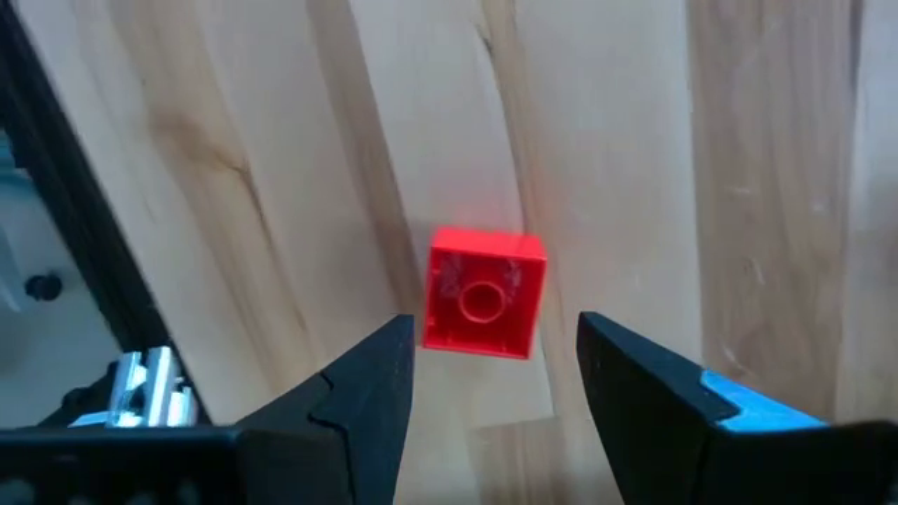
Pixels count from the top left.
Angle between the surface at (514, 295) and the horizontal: 5 deg
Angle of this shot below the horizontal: 70 deg
